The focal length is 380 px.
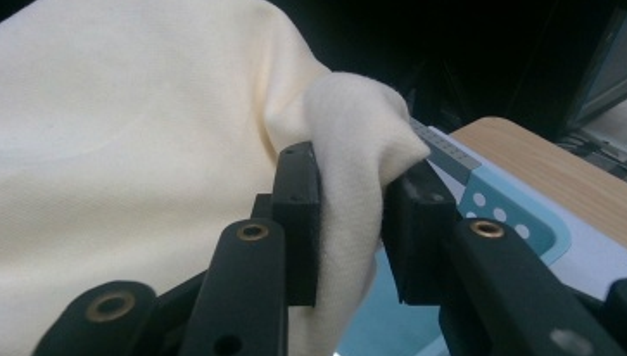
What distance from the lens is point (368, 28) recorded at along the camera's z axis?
118.0 centimetres

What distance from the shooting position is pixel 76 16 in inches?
6.14

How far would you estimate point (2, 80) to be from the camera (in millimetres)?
143

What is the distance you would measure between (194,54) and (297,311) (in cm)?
11.8

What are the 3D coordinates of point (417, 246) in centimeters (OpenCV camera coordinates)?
(2.2, 1.5, 7.9)

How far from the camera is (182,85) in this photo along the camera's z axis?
6.11 inches

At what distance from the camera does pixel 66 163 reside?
0.450ft

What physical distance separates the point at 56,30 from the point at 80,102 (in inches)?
1.24

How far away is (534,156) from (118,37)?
38.2 cm

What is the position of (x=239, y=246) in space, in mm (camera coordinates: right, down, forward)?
(-14, 13, 69)

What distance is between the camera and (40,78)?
0.147m

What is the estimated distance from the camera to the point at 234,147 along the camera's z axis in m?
0.148

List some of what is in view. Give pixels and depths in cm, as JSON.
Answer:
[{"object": "cloth", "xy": [111, 175], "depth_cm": 13.6}]

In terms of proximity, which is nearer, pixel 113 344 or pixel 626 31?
pixel 113 344

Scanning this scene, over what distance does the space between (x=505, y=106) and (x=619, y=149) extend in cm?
57.0

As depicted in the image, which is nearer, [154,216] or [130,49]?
[154,216]

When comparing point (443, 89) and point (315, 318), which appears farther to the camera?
point (443, 89)

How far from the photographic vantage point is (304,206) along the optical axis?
0.078 metres
